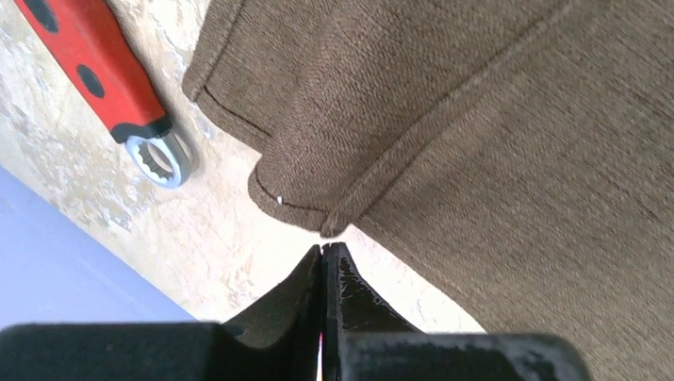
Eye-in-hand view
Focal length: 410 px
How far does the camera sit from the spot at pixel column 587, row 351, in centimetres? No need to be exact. Roughly 14cm
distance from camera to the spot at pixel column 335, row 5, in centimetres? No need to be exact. Roughly 11cm
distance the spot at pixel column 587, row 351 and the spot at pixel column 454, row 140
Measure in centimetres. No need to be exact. Roughly 9cm
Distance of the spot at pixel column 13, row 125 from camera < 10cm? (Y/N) N
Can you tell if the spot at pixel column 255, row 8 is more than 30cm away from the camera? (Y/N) N
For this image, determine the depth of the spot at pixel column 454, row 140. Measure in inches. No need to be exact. Roughly 5in
